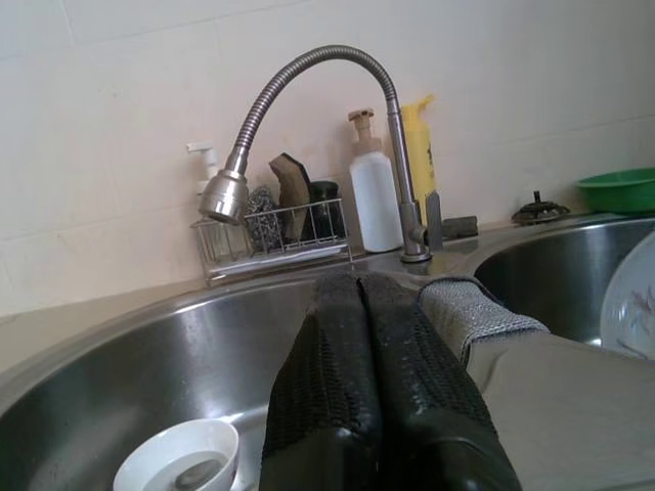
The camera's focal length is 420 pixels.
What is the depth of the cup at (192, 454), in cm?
42.8
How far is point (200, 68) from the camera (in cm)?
57.5
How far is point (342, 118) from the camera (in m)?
0.593
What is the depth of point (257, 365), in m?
0.523
